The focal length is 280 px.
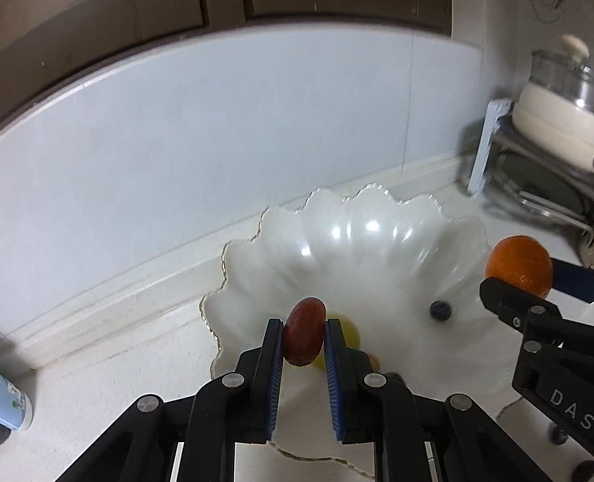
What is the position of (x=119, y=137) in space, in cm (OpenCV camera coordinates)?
(-14.4, -8.6, 18.7)

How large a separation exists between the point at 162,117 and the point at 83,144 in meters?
0.071

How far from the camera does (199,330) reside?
0.272m

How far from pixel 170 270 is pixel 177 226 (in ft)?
0.163

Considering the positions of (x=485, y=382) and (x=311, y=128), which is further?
(x=311, y=128)

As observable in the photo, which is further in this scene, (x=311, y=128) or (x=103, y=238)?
(x=311, y=128)

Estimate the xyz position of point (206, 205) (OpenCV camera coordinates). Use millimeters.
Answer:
(-89, -35, 268)

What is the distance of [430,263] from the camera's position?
284 millimetres

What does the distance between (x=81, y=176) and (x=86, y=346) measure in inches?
8.14

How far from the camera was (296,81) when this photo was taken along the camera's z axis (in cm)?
23.5

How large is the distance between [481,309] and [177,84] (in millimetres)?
337

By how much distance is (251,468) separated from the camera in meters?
0.169

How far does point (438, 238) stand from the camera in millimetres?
283

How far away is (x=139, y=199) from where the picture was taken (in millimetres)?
227

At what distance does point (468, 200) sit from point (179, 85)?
0.441m

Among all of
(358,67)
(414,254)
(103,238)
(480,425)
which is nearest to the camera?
(480,425)

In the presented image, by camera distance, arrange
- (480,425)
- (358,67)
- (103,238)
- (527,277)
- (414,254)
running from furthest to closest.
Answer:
(414,254), (358,67), (103,238), (527,277), (480,425)

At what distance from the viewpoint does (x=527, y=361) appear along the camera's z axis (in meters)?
0.064

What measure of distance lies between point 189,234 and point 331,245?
0.153 m

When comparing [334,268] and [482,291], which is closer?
[482,291]

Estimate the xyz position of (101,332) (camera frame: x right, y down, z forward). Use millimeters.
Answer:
(-229, 103, 260)

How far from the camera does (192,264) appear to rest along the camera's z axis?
0.937ft

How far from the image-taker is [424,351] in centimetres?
22.6
